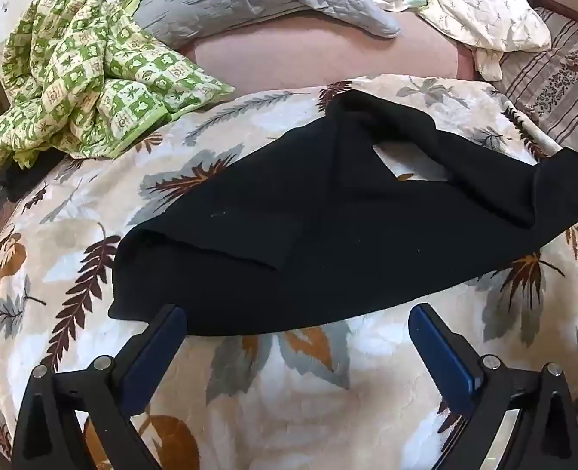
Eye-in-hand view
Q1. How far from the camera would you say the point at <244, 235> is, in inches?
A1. About 8.1 inches.

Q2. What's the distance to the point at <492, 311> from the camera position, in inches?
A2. About 6.5 inches.

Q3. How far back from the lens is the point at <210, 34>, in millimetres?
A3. About 428 millimetres.

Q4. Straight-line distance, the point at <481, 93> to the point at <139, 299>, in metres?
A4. About 0.700 metres.

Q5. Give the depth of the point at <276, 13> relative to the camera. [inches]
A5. About 15.5 inches.

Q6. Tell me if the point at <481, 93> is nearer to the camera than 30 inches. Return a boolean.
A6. True

